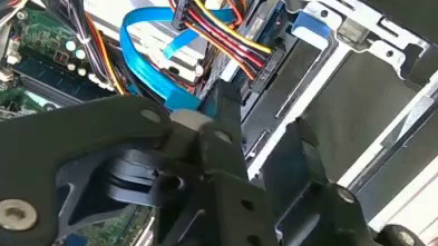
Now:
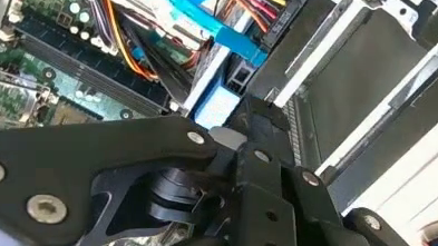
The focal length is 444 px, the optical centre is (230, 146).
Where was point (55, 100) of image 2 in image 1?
hidden
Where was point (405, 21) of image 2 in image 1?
[392, 62]
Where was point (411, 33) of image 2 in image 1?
[400, 73]
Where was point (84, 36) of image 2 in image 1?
[81, 72]
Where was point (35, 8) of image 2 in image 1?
[32, 47]
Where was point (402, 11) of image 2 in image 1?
[389, 53]
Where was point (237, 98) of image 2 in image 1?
hidden
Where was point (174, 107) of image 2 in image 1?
hidden
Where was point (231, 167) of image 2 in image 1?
moved
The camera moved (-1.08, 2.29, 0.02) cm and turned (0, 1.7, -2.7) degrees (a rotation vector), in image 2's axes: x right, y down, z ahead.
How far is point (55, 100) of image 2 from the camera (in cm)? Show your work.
In image 1: hidden, so can't triangulate
Depth by eye ≈ 39.9 cm
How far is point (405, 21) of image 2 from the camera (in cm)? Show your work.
In image 1: (392, 62)
Lens distortion: small
With the camera's turn undone = (392, 62) rotated by (0, -1.7, 2.7) degrees = (381, 70)
Disparity in y = 70 - 21 = 49 px
Pixels from centre = 70 - 146 = -76 px
Depth = (focal length * move down - pixels from centre * move ahead) / disparity = (444 * 2.29 - (-76) * 0.02) / 49 = (1016.76 - (-1.52)) / 49 = 1018.28 / 49 = 20.8 cm
